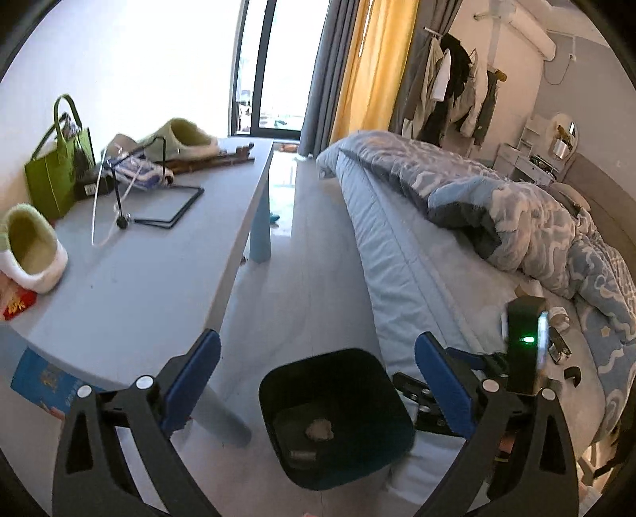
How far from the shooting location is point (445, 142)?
179.7 cm

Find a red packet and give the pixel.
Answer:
[18, 304]

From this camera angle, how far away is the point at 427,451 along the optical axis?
253 mm

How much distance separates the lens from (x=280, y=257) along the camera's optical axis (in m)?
0.968

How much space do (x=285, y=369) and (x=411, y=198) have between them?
0.451m

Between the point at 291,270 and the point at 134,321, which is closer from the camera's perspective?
the point at 134,321

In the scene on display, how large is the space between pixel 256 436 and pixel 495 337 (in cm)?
55.9

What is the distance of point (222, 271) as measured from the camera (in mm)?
270

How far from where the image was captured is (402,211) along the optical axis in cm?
54.6

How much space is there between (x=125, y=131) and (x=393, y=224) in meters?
0.959

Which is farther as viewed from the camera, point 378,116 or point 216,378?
point 378,116

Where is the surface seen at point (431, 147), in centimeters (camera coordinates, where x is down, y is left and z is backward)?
(-54.4, -54.4, -96.1)

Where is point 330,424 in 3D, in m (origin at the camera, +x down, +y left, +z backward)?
(0.399, -0.037, -0.513)

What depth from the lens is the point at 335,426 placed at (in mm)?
512

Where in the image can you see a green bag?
(56, 175)

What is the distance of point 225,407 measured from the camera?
0.321 meters

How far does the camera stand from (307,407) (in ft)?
1.793

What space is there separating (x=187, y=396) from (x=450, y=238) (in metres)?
0.487

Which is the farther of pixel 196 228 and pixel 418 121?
pixel 418 121

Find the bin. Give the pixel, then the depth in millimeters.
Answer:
[330, 358], 406 millimeters
